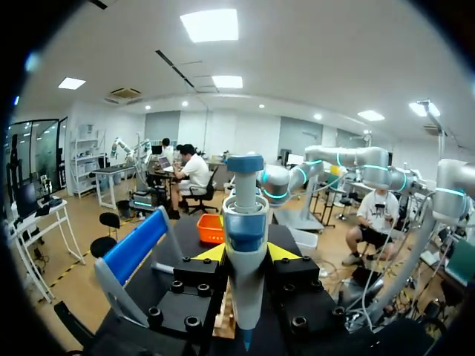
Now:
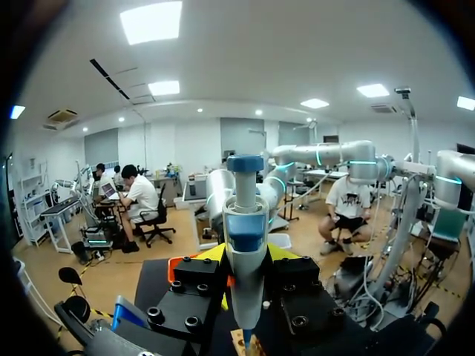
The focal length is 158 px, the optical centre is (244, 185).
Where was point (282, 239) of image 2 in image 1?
[310, 239]
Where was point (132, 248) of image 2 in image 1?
[174, 216]
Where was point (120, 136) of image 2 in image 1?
[182, 119]
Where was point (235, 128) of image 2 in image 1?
[295, 129]
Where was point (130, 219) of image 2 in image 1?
[179, 190]
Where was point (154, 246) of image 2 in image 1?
[195, 219]
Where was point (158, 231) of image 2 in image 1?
[202, 207]
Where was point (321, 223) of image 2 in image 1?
[349, 231]
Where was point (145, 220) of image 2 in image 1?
[193, 194]
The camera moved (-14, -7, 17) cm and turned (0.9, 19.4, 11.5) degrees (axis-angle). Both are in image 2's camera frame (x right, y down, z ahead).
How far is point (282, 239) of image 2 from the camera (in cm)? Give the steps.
In image 1: (310, 239)
Lens distortion: too large to triangulate
Estimated depth ≈ 182.9 cm
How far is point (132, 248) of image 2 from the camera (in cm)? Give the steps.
In image 1: (174, 216)
Lens distortion: too large to triangulate
Estimated depth ≈ 172.0 cm
